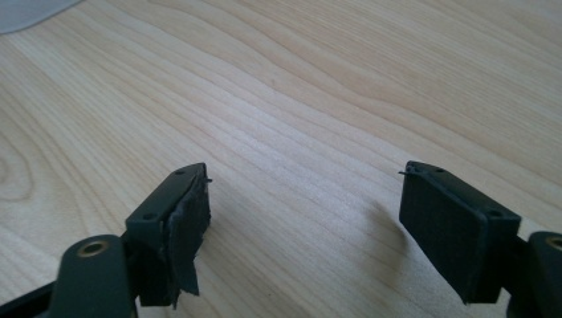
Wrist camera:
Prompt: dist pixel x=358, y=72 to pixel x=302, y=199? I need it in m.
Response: ~0.075 m.

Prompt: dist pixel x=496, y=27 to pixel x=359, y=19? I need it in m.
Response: ~0.080 m.

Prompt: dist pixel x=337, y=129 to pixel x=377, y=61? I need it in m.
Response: ~0.050 m.

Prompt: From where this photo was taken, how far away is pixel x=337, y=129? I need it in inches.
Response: ~5.1 in.

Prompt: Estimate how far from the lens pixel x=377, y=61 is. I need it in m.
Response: ~0.150 m.

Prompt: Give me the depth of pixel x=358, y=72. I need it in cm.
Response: ~14.6 cm.

